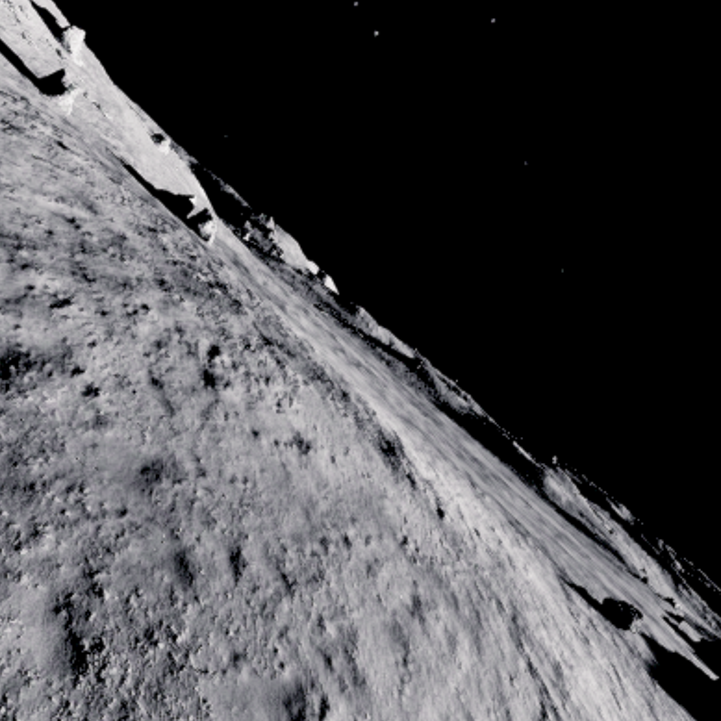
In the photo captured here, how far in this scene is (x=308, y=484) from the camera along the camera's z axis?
47.2 ft

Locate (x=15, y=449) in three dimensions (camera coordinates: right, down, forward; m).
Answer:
(-4.46, 1.10, 8.37)

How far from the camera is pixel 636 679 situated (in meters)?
27.5

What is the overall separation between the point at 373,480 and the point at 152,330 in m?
7.91

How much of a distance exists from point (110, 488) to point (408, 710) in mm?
6034

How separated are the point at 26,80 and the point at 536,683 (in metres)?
45.4

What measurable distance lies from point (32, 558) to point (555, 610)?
23.1 metres

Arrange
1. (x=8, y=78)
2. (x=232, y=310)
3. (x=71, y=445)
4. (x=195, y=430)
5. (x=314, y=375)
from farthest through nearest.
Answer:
(x=8, y=78)
(x=314, y=375)
(x=232, y=310)
(x=195, y=430)
(x=71, y=445)

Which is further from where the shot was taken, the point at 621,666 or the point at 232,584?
the point at 621,666

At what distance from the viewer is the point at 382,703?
393 inches

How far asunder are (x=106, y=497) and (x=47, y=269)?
6.06 meters

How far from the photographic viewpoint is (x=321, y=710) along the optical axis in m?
8.73

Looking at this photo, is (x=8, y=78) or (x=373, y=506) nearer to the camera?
(x=373, y=506)

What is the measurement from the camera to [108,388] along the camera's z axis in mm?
11038

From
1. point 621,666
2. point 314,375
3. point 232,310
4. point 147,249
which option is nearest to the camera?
point 147,249

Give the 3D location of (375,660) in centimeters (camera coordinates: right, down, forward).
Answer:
(32, 506, 1077)

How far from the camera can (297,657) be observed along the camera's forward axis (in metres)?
9.21

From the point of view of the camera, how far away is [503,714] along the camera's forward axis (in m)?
13.3

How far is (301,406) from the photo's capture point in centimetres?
1893

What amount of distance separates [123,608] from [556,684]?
581 inches

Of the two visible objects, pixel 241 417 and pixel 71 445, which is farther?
pixel 241 417

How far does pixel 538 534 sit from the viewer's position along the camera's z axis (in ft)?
151

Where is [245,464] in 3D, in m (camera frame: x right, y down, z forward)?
(-2.28, 2.04, 12.67)
